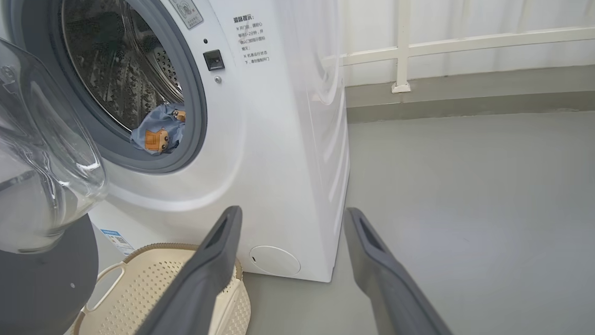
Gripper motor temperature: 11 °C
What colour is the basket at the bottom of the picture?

Cream or light beige

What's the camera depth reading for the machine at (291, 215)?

38.6 cm

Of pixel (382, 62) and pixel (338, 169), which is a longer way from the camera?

pixel (382, 62)

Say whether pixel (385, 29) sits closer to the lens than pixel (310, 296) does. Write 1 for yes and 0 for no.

0

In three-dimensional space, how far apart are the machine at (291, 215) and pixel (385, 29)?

86.8 cm

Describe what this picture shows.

A gripper points towards a grey floor beside an open white front-loading washing machine with a blue and orange cloth item inside, with a cream basket below it and a white railing behind.

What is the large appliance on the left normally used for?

It is used for washing clothes.

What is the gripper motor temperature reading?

The gripper motor temperature reads 11 °C.

